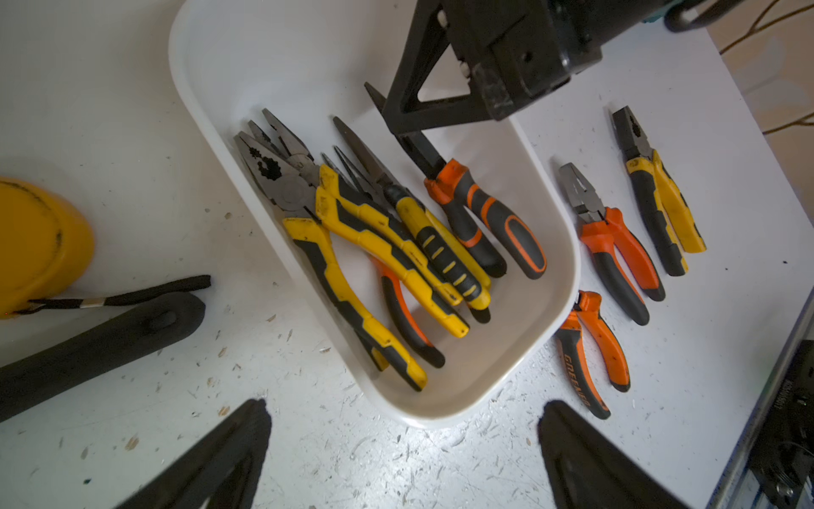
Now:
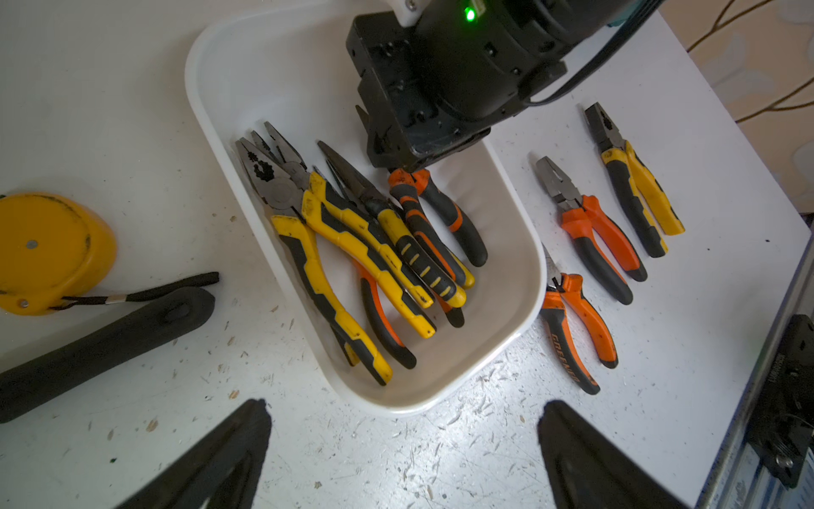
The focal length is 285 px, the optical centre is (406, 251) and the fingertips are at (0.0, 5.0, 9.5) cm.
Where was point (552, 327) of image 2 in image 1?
[565, 347]
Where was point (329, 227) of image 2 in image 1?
[348, 227]
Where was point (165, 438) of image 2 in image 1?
[147, 457]
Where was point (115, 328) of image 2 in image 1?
[92, 336]
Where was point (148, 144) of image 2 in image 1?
[132, 125]
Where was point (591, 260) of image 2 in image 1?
[610, 277]
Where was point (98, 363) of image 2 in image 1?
[73, 374]
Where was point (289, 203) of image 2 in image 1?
[301, 203]
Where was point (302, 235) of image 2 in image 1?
[318, 238]
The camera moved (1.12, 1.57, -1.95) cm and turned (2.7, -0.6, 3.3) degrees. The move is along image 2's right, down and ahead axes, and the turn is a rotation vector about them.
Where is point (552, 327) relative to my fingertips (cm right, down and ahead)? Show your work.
Match in image 1: (565, 347)
Lens distortion: small
Without the rotation = (565, 347) rotated by (-2.7, 0.6, -3.3) degrees = (577, 353)
Disparity in y = 353 − 327 = 26 px
Pixels from centre = 353 − 251 = 102 px
Depth = (focal length × move down − pixels from centre × move ahead) ÷ disparity = (285 × 1.57 − 102 × (-1.95)) ÷ 26 = (447.45 − (-198.9)) ÷ 26 = 646.35 ÷ 26 = 24.9 cm
Right of the camera ≈ 12.9 cm
Down from the camera ≈ 6.2 cm
Offset = (right, down, depth) − fingertips = (12.9, 6.2, 24.9) − (0.0, 5.0, 9.5) = (12.9, 1.2, 15.4) cm
If I closed now, would that point be between the fingertips? no
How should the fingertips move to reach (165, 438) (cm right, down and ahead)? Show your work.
Match in image 1: (147, 457)
Lens distortion: small
Without the rotation = (147, 457) rotated by (-2.7, 0.6, -3.3) degrees = (156, 491)
Disparity in y = 491 − 438 = 53 px
Pixels from centre = 491 − 251 = 240 px
Depth = (focal length × move down − pixels from centre × move ahead) ÷ disparity = (285 × 1.57 − 240 × (-1.95)) ÷ 53 = (447.45 − (-468)) ÷ 53 = 915.45 ÷ 53 = 17.3 cm
Right of the camera ≈ -14.7 cm
Down from the camera ≈ 10.7 cm
Offset = (right, down, depth) − fingertips = (-14.7, 10.7, 17.3) − (0.0, 5.0, 9.5) = (-14.7, 5.7, 7.8) cm
If I closed now, would that point be between the fingertips? no
